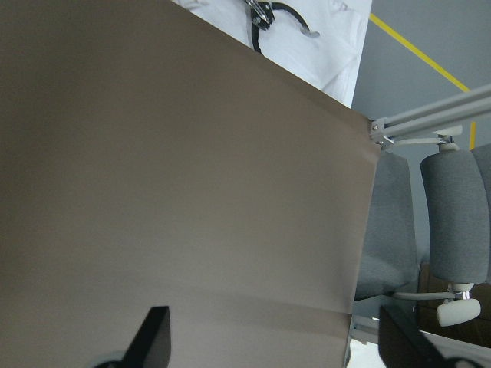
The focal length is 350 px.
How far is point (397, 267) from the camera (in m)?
1.134
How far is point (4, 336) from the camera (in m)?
0.313
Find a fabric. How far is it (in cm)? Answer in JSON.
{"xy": [454, 188], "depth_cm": 105.5}
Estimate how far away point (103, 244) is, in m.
0.365
